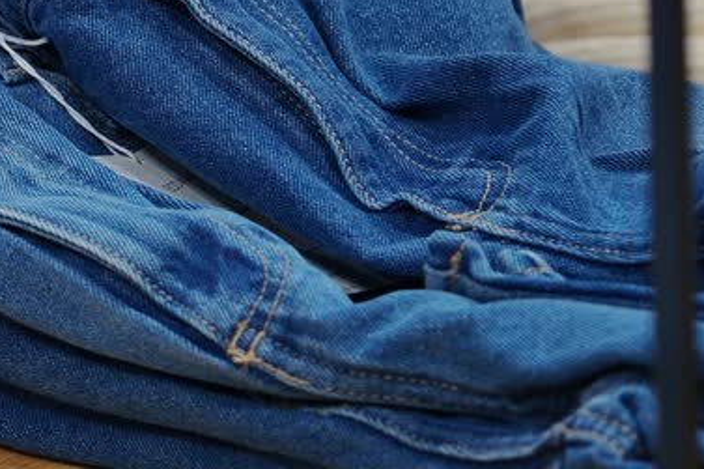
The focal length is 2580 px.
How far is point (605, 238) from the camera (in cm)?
80.3
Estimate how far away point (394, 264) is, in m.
0.82
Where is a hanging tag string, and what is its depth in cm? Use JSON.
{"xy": [40, 77], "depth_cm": 88.0}
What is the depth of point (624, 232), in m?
0.80
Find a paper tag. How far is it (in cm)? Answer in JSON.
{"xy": [202, 195], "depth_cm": 87.3}
